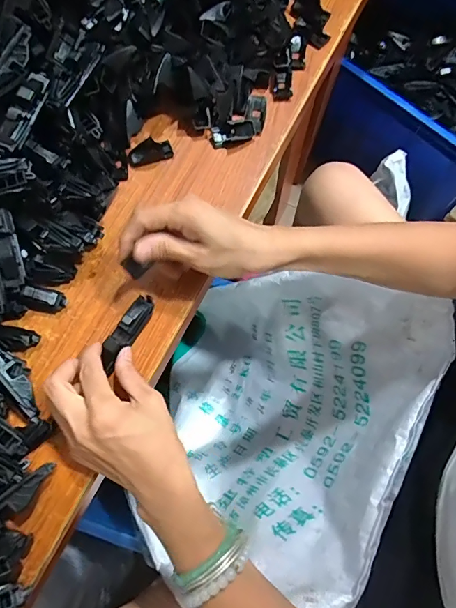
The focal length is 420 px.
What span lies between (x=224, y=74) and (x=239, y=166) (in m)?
0.088

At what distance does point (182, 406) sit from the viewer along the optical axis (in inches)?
27.89

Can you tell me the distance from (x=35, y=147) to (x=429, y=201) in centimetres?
84.3

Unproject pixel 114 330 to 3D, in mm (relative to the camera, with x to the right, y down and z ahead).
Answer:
(-95, 23, 350)

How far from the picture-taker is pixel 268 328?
2.168 ft

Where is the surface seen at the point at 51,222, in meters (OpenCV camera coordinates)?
(-0.146, -0.067, 0.348)

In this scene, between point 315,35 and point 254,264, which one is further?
point 315,35

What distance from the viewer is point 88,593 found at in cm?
70.1

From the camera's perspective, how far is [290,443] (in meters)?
0.575

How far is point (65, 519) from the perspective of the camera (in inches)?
12.59

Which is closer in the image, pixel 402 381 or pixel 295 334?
pixel 402 381

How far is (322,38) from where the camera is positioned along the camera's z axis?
0.439 m

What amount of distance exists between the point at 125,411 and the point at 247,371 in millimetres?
437

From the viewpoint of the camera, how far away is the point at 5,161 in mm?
336

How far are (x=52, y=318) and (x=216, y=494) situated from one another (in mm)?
347

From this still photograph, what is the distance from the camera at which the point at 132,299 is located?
367 millimetres

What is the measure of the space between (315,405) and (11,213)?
16.93 inches

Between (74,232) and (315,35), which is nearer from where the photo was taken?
(74,232)

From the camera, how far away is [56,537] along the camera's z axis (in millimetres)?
318

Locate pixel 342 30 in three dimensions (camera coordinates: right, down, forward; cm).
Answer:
(12.1, -28.8, 44.1)

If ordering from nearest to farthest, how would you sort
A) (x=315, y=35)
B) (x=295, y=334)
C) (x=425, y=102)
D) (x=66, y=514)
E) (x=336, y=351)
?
(x=66, y=514), (x=315, y=35), (x=336, y=351), (x=295, y=334), (x=425, y=102)

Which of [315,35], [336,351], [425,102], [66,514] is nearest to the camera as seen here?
[66,514]

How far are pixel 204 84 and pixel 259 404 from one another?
1.510ft
